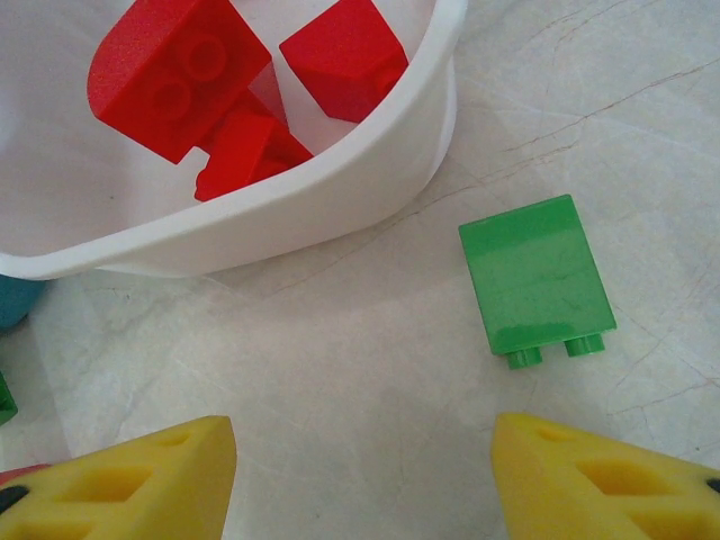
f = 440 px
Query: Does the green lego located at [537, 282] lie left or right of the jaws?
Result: right
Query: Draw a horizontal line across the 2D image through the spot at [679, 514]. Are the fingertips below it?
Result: no
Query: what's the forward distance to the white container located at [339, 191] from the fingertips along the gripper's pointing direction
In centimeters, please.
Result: 3.0 centimeters
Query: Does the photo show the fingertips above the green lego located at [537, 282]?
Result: no
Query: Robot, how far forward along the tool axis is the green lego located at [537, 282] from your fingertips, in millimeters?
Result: 38 millimeters
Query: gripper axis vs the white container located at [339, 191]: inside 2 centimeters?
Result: no
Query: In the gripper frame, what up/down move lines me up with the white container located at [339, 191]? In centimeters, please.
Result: up by 4.4 centimeters
